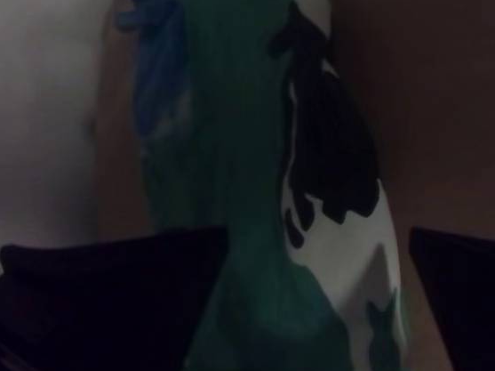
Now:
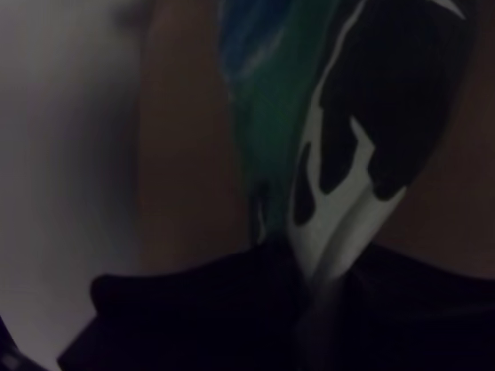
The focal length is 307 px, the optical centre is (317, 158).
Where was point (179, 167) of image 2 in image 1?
[127, 226]
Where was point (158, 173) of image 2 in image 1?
[114, 233]
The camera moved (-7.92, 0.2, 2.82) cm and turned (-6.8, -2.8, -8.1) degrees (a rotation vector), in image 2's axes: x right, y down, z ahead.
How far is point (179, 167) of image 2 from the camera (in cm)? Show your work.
In image 1: (127, 226)
Lens distortion: too large to triangulate
Estimated depth ≈ 32.1 cm
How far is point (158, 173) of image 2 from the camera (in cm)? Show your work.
In image 1: (114, 233)
Lens distortion: too large to triangulate
Estimated depth ≈ 35.0 cm
